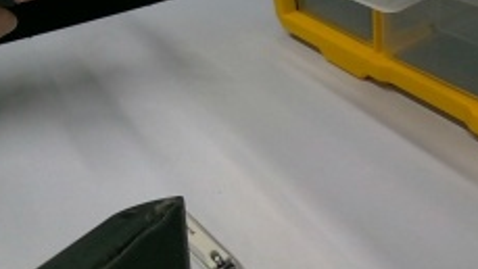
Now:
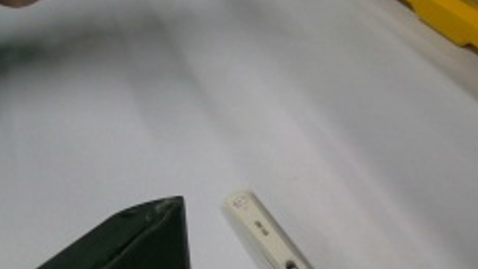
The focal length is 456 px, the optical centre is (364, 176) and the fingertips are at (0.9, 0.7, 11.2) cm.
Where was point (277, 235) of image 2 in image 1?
[203, 233]
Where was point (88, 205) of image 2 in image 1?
[26, 233]
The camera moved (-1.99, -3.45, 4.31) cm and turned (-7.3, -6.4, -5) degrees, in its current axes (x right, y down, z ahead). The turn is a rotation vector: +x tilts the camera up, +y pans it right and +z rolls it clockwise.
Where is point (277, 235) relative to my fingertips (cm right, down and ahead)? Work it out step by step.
In image 1: (203, 233)
Lens distortion: small
Without the rotation = (203, 233) rotated by (7.3, 6.4, 5) degrees = (257, 162)
Parallax in y = 162 - 235 = -73 px
Pixels from centre = 162 - 176 = -14 px
Depth = (focal length * move down - pixels from centre * move ahead) / parallax = (456 * (-3.45) - (-14) * 4.31) / (-73) = (-1573.2 - (-60.34)) / (-73) = -1512.86 / (-73) = 20.7 cm
Right of the camera = (x - centre x) * depth / focal length = (277 - 364) * 20.7 / 456 = -3.9 cm
Down from the camera = (y - centre y) * depth / focal length = (235 - 176) * 20.7 / 456 = 2.7 cm
From the fingertips = (right, down, depth) - fingertips = (-3.9, 2.7, 20.7) - (0.9, 0.7, 11.2) = (-4.8, 2.0, 9.5) cm
Between the fingers? no
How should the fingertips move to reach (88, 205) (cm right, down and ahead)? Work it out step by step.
In image 1: (26, 233)
Lens distortion: small
Without the rotation = (26, 233) rotated by (7.3, 6.4, 5) degrees = (99, 147)
Parallax in y = 147 - 205 = -58 px
Pixels from centre = 147 - 176 = -29 px
Depth = (focal length * move down - pixels from centre * move ahead) / parallax = (456 * (-3.45) - (-29) * 4.31) / (-58) = (-1573.2 - (-124.99)) / (-58) = -1448.21 / (-58) = 25.0 cm
Right of the camera ≈ -15.3 cm
Down from the camera ≈ 1.6 cm
From the fingertips = (right, down, depth) - fingertips = (-15.3, 1.6, 25.0) - (0.9, 0.7, 11.2) = (-16.2, 0.9, 13.8) cm
Between the fingers? no
